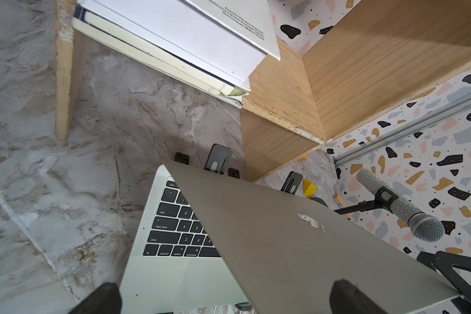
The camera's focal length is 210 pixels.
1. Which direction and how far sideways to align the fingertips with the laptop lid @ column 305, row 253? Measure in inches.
2.3 in to the right.
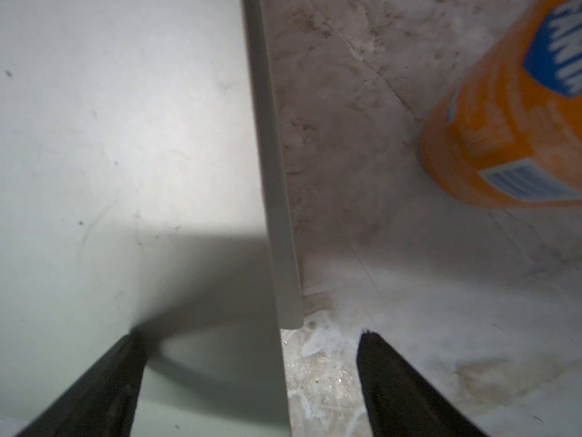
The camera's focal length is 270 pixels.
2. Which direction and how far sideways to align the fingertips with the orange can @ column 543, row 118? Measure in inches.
2.9 in to the right.
